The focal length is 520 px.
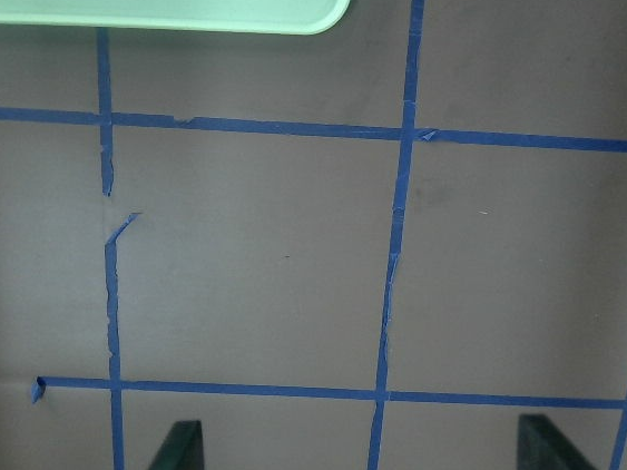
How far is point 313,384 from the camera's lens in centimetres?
47.4

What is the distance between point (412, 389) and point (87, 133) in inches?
14.13

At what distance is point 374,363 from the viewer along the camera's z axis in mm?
469

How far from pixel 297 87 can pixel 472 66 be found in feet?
0.458

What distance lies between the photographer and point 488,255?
44.7 centimetres

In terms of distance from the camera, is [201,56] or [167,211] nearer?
[201,56]

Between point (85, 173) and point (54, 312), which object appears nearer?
point (85, 173)

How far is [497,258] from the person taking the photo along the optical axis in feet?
1.469

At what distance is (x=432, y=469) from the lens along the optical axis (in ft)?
1.628

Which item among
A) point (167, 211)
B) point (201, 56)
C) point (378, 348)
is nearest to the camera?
point (201, 56)

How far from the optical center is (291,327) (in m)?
0.460

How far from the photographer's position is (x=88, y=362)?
0.466m

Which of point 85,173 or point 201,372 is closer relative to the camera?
point 85,173

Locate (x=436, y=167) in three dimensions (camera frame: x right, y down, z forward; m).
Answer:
(0.102, -0.056, 0.429)

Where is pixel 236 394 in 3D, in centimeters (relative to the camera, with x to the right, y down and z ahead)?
(-7.1, 14.8, 47.5)

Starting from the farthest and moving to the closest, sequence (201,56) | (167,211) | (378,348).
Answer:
1. (378,348)
2. (167,211)
3. (201,56)

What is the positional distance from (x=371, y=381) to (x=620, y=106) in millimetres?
315

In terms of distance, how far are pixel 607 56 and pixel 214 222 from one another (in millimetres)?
344

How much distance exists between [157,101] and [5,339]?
0.253 m

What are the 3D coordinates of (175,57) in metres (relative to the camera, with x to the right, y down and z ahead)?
(-0.108, -0.139, 0.407)

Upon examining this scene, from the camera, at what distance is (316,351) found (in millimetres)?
466

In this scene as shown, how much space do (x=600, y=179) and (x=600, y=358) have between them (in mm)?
166

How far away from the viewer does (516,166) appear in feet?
1.408
